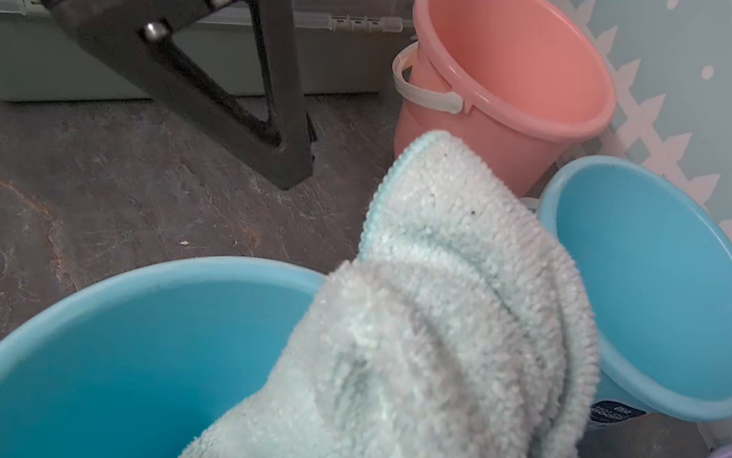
Which is more close to camera, the spot at pixel (421, 274) or the spot at pixel (184, 20)? Reply in plain English.
=> The spot at pixel (421, 274) is nearer.
I want to know how far the spot at pixel (417, 244) is from the camera. Reply in plain English.
=> The depth is 4.2 inches.
Give me the depth of the spot at pixel (661, 162). Reply in plain English.
=> Around 22.1 inches.
Report the depth value at the spot at pixel (645, 79). Reply in plain English.
=> Its depth is about 23.0 inches.
distance camera the spot at pixel (139, 232)
Reply in plain English.
=> It's 17.7 inches away.
Where along the depth axis is the spot at pixel (151, 59), counting from the camera? Reply in plain English.
=> About 6.4 inches from the camera.
